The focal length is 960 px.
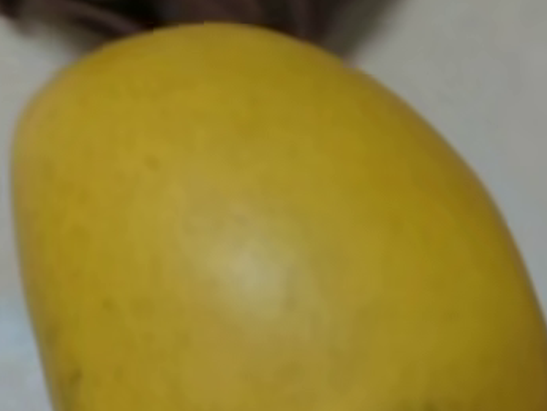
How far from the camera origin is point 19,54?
277 millimetres

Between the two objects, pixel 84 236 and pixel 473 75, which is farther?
pixel 473 75

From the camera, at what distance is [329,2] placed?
0.25 meters

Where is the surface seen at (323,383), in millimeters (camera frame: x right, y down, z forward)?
(4, 16, 86)

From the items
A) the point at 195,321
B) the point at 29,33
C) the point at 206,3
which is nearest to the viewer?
the point at 195,321

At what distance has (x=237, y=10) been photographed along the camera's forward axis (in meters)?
0.24

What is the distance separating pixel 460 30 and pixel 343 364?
8.03 inches

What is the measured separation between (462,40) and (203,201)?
199 millimetres

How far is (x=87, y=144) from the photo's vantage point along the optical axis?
0.10 m

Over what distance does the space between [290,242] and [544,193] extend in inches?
8.18

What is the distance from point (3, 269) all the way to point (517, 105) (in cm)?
15.7

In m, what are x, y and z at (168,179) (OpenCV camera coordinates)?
(-0.010, -0.002, 0.092)

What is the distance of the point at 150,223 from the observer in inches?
3.60

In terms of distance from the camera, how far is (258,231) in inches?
3.47

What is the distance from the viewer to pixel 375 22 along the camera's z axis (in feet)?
0.90

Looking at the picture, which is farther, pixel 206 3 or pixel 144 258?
pixel 206 3

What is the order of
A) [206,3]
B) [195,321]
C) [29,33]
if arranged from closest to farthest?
[195,321], [206,3], [29,33]

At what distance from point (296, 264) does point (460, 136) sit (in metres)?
0.20

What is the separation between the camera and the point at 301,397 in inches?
3.37

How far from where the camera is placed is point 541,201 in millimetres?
281

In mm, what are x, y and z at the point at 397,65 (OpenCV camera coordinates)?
(35, -40, 276)

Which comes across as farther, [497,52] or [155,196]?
[497,52]
